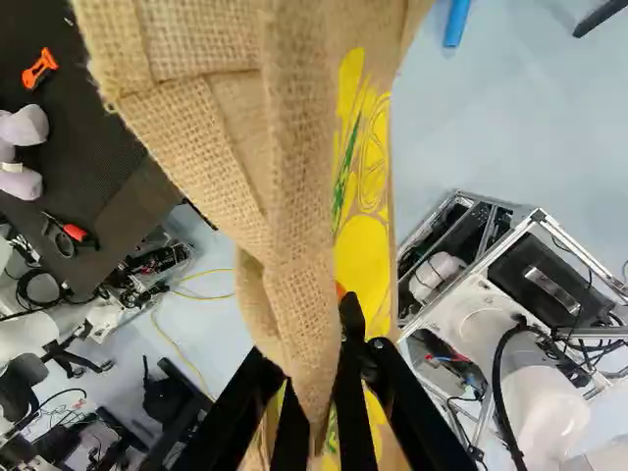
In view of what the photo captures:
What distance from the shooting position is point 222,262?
1306mm

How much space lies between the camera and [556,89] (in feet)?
2.78

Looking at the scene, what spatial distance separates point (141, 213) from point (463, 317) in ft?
2.69

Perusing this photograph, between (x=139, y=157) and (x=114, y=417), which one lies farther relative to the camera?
(x=114, y=417)

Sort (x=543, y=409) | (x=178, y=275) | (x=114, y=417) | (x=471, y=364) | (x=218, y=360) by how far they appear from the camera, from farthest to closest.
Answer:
(x=114, y=417) → (x=218, y=360) → (x=178, y=275) → (x=471, y=364) → (x=543, y=409)

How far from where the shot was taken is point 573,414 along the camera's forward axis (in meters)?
0.34

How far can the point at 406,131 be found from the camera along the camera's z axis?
0.98 meters

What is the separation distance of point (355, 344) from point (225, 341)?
1.60 meters

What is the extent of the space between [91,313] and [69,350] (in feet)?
4.72

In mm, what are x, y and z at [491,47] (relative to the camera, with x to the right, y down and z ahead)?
(620, -729, 845)

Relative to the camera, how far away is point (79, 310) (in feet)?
2.77

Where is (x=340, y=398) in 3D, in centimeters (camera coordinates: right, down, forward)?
(0.7, 6.4, 9.7)

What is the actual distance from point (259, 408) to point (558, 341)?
763 mm

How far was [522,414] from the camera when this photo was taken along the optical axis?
35.3 cm

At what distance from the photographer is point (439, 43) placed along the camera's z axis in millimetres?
866

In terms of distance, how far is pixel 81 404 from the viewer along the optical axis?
1896 mm

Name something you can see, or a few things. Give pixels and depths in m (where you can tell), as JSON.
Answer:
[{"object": "bag", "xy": [299, 196]}, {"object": "table", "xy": [93, 163], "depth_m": 0.530}]

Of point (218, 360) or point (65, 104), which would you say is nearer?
point (65, 104)
